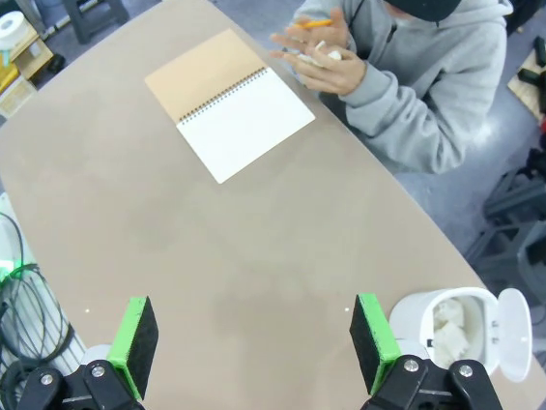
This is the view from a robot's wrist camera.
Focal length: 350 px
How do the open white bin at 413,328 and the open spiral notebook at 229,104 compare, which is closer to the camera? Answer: open white bin
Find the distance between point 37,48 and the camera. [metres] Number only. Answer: 1.537
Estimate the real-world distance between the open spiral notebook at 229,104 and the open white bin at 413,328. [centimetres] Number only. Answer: 47.9
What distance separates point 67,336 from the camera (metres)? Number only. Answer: 0.643
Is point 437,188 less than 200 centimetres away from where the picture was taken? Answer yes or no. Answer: yes
